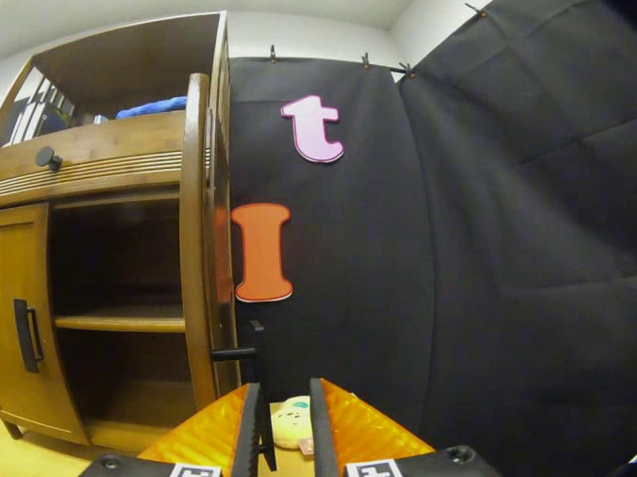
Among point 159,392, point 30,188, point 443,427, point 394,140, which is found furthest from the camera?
point 394,140

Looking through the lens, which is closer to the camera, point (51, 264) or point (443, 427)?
point (51, 264)

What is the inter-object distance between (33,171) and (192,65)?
618mm

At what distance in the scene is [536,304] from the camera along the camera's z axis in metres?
0.59

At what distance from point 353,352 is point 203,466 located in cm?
90.2

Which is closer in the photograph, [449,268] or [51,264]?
[51,264]

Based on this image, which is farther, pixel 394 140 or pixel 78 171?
pixel 394 140

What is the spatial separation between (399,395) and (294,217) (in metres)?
0.76

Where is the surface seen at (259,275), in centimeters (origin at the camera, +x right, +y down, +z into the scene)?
(-17.6, 12.6, 88.0)

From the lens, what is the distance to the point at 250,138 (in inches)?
37.09

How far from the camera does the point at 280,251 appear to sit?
0.91m

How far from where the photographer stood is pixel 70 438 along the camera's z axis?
0.953 ft

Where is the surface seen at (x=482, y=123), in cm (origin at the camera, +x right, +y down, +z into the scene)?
(53.5, -41.5, 80.3)

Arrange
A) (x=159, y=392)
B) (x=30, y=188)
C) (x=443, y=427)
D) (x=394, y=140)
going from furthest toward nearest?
(x=394, y=140), (x=443, y=427), (x=159, y=392), (x=30, y=188)

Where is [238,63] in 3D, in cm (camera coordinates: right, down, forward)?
(-29.9, -82.8, 102.4)

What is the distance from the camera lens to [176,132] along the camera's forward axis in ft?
1.41

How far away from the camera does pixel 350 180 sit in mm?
992

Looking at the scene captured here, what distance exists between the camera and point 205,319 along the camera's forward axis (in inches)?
5.59

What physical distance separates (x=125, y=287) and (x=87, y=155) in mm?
457

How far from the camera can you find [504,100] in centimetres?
69.0

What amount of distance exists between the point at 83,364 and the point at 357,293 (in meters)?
0.79

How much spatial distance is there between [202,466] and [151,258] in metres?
0.78

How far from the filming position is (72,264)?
0.47 m
